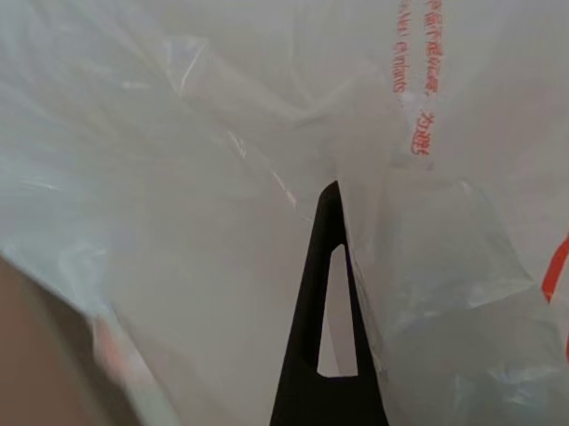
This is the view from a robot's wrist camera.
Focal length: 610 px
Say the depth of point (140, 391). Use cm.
57

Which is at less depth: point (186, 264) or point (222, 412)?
point (186, 264)

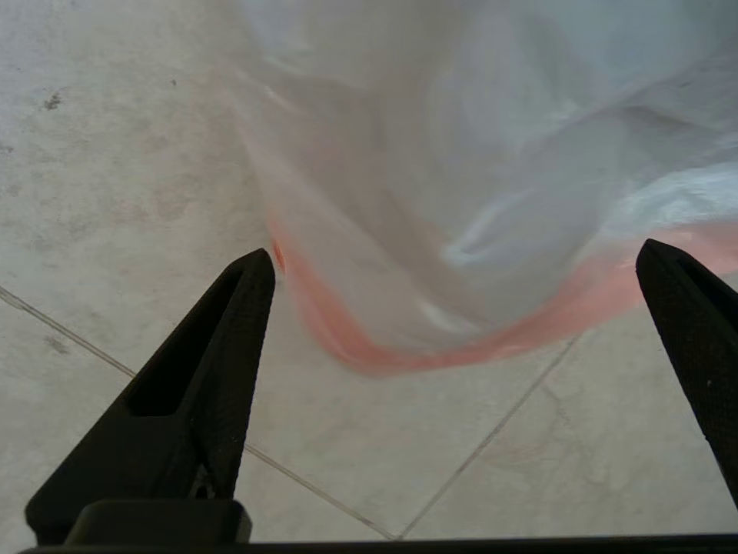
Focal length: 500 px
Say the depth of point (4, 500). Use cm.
26

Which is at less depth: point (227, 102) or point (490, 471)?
point (227, 102)

